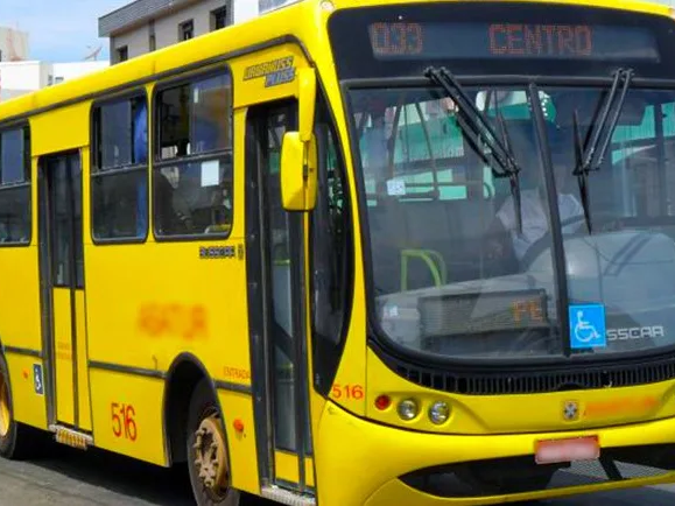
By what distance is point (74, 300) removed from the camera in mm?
10585

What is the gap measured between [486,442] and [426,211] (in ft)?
3.97

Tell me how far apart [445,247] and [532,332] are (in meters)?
0.62

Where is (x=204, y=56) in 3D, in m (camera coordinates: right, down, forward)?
(-0.85, -1.25, 8.43)

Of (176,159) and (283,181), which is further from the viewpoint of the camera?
(176,159)

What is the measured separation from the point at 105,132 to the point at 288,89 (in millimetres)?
3045

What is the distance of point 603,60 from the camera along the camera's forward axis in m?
7.29

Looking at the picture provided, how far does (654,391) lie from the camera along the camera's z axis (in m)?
6.91

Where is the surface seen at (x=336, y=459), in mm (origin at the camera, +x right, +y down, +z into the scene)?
(-6, 1046, 6676)

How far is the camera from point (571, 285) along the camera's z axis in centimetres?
683

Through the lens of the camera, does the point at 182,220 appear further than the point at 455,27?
Yes

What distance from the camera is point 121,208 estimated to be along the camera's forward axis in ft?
31.6

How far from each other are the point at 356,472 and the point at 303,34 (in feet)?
7.71

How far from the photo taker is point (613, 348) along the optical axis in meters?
6.88

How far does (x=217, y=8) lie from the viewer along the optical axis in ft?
100

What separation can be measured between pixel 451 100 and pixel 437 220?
636mm

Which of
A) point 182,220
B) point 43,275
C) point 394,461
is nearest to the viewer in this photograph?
point 394,461

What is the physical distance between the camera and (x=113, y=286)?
9.76 m

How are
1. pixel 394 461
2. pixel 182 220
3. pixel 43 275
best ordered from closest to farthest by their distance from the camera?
1. pixel 394 461
2. pixel 182 220
3. pixel 43 275

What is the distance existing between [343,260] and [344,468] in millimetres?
1050

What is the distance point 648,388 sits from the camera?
6.90m

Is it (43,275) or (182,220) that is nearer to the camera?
(182,220)

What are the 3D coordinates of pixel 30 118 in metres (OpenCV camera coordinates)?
(-2.66, -1.17, 11.47)
